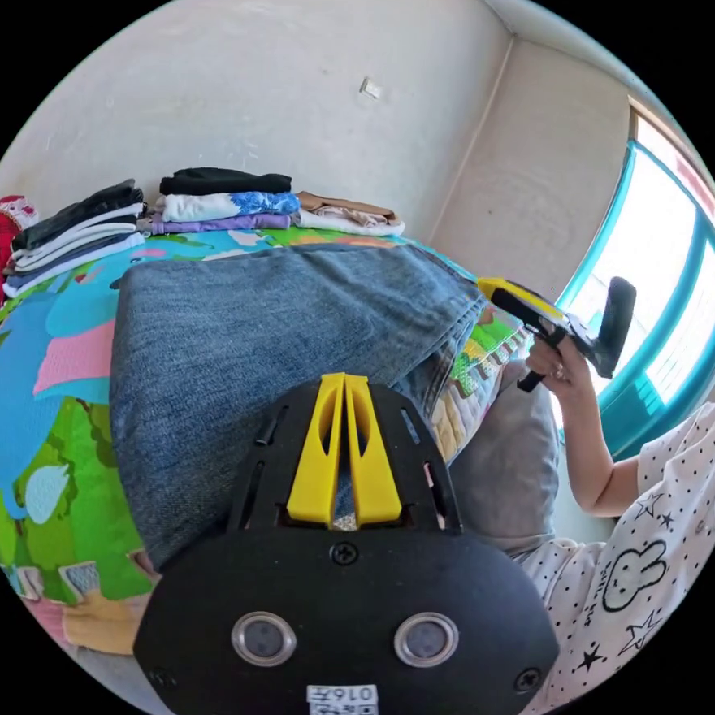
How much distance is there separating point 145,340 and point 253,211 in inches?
25.20

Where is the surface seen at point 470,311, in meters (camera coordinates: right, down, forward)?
(0.221, -0.092, 0.415)

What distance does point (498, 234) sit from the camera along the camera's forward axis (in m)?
1.630

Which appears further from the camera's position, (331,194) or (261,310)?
(331,194)

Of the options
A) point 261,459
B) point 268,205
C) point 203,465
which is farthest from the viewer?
point 268,205

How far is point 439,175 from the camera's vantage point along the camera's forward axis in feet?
5.013

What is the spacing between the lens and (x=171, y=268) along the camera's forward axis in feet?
0.830

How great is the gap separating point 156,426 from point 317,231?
86.2 cm

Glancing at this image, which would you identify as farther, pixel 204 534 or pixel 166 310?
pixel 166 310

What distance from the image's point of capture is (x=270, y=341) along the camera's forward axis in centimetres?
24.9

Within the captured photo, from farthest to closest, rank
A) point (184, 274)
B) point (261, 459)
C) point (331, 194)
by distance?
1. point (331, 194)
2. point (184, 274)
3. point (261, 459)

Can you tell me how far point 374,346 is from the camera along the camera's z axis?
0.922 ft

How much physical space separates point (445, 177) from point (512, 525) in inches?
92.46

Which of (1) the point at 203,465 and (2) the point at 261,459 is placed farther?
(1) the point at 203,465

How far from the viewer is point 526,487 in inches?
14.93

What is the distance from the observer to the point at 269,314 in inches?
11.27

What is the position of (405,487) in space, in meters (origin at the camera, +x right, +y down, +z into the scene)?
(0.016, 0.041, 0.065)

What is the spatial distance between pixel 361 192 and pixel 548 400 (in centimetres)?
150.5

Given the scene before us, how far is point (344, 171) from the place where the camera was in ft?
3.610

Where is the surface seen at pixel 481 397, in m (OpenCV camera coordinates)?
(0.221, 0.069, 0.370)

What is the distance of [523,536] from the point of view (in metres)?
0.321

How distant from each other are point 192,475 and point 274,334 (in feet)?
0.591

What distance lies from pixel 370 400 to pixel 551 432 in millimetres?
589
